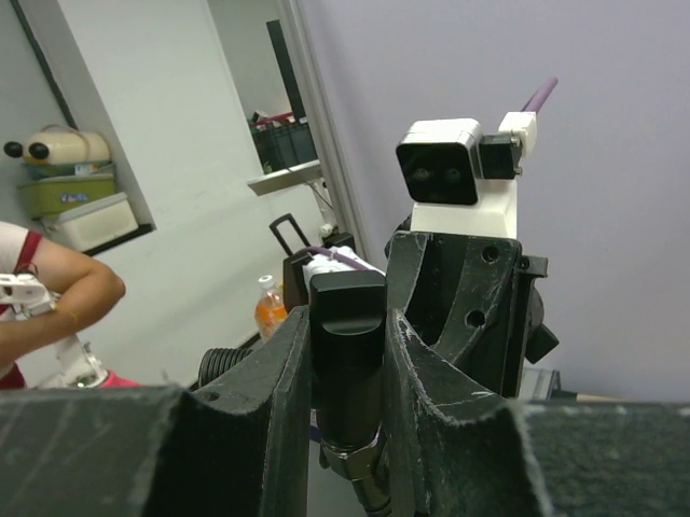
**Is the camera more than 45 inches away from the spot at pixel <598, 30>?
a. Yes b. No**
b.

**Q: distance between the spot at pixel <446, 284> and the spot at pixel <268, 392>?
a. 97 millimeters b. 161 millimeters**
b.

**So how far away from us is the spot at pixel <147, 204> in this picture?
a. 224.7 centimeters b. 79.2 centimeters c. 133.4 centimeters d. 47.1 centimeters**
a.

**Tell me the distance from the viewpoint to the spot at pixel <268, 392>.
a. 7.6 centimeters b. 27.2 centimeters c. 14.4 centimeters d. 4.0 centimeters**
a.

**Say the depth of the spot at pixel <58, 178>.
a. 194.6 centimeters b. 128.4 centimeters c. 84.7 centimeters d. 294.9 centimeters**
a.

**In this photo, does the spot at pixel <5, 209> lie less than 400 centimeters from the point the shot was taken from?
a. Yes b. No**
a.

